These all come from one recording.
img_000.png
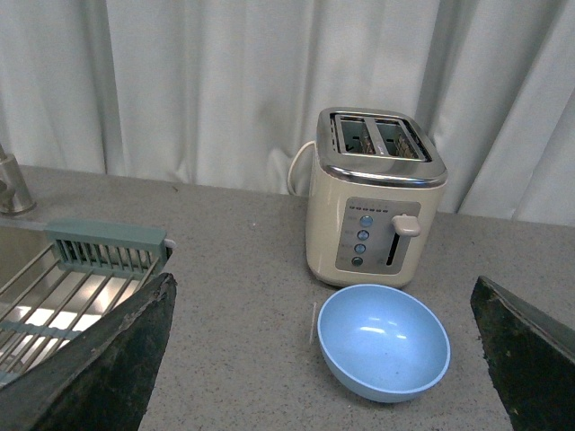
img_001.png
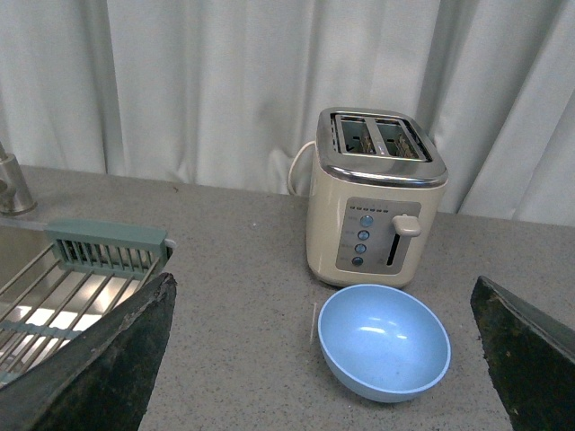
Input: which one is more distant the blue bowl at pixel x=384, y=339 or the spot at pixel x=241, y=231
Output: That would be the spot at pixel x=241, y=231.
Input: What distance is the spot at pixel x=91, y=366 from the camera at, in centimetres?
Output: It's 6.5 centimetres away.
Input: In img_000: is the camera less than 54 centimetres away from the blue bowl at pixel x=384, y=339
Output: yes
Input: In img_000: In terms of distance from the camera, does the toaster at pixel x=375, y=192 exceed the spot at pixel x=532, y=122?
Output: no
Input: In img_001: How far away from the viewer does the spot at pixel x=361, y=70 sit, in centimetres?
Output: Its depth is about 56.2 centimetres.
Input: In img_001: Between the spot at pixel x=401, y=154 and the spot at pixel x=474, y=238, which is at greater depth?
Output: The spot at pixel x=474, y=238 is deeper.
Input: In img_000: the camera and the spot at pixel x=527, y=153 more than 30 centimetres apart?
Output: yes
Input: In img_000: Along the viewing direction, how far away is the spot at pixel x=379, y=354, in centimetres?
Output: Close to 40.7 centimetres.
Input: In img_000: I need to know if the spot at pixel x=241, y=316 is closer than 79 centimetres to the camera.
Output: yes
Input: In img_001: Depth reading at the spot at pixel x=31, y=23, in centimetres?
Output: 55.8 centimetres, roughly.
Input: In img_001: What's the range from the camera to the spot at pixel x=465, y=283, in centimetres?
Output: Around 52.0 centimetres.
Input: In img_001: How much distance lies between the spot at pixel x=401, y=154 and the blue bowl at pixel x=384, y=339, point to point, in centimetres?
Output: My estimate is 24.1 centimetres.
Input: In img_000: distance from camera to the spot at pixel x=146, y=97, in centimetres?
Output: Depth: 62.3 centimetres.
